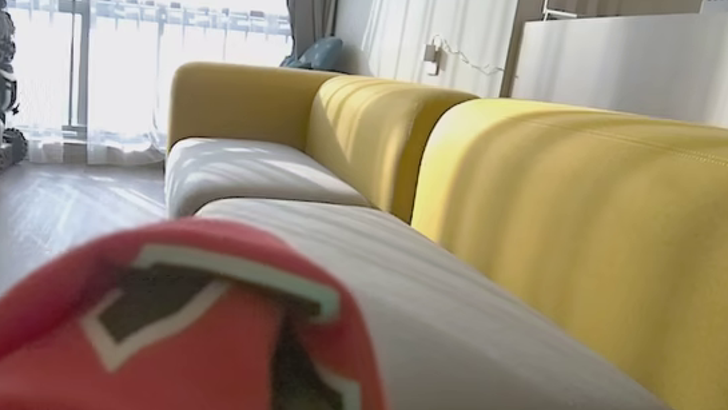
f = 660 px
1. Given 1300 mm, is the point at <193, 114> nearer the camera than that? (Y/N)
N
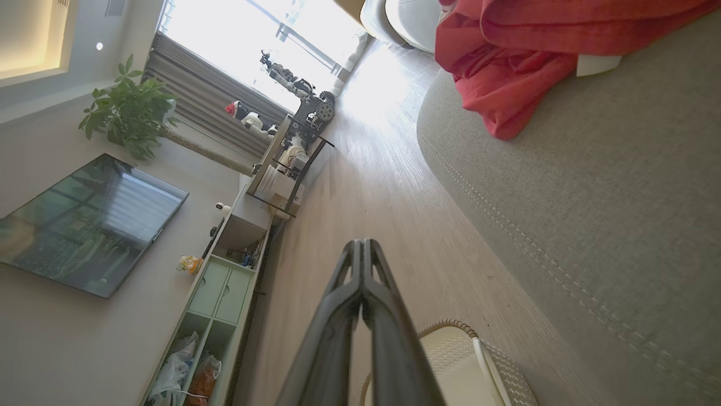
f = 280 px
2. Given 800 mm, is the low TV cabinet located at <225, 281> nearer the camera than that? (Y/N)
N
